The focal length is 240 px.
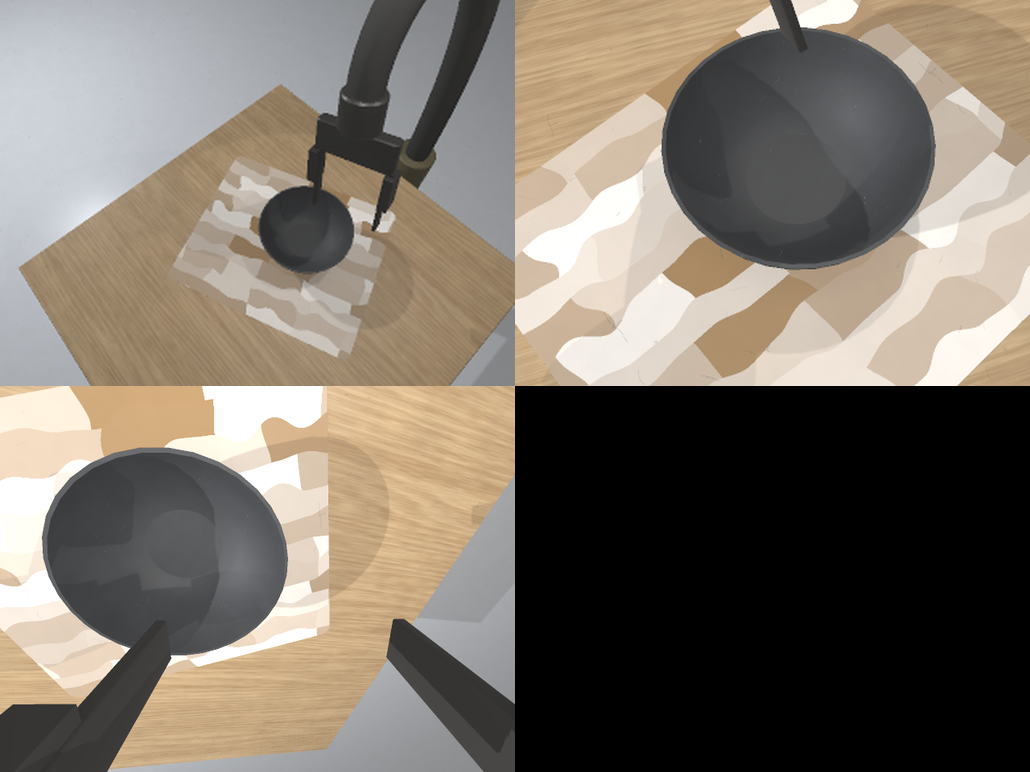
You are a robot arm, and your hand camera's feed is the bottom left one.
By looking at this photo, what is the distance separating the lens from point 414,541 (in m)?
0.312

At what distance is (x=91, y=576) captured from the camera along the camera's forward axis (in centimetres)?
21.9

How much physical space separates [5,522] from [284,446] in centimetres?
27.1

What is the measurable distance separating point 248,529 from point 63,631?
0.849 feet

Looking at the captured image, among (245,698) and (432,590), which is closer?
(432,590)

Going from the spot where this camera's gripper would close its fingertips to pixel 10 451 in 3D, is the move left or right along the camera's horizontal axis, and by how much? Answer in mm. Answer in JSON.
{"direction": "left", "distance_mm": 214}

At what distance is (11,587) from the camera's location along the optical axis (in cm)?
25.1

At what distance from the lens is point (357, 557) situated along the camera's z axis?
310 mm

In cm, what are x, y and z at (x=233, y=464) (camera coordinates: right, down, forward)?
(-2.4, -11.1, 22.8)

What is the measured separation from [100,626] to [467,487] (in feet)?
1.418

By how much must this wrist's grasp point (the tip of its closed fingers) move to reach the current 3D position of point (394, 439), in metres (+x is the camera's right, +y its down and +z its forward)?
(0.130, -0.173, 0.124)

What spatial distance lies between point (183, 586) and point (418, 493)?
0.975 feet

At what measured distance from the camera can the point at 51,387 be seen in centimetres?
18.0

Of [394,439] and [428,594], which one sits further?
[428,594]

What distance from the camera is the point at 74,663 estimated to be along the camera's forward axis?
316 mm

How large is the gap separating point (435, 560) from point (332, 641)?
0.191 metres

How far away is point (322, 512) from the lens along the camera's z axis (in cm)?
26.9

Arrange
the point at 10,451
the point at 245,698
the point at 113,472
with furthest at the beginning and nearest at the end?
the point at 245,698 > the point at 10,451 > the point at 113,472

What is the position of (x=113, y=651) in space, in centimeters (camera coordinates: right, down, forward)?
(-19.3, 9.8, 31.8)

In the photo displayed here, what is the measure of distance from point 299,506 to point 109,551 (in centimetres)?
20.0

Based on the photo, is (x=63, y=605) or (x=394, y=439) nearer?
(x=394, y=439)

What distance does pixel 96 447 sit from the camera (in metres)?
0.203

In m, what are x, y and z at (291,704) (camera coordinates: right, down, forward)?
(0.066, 0.242, 0.457)

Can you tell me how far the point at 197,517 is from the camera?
0.798ft

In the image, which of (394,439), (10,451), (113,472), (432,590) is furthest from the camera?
(432,590)

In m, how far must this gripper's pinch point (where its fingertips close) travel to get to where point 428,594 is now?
0.358

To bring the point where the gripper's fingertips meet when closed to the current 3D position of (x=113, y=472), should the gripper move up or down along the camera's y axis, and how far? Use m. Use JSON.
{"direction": "up", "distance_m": 0.107}
